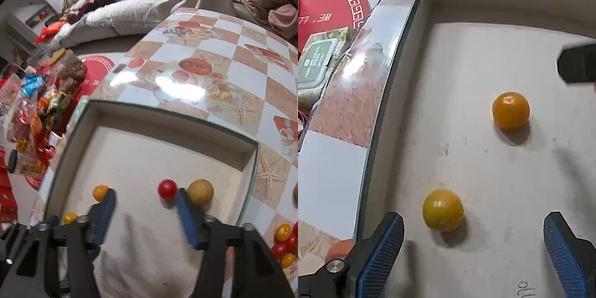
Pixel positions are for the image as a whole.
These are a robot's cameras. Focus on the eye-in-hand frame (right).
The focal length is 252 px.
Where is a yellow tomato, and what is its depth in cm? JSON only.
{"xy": [442, 210], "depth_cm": 11.9}
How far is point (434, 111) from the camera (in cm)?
15.7
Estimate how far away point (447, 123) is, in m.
0.154
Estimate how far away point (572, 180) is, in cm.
14.3
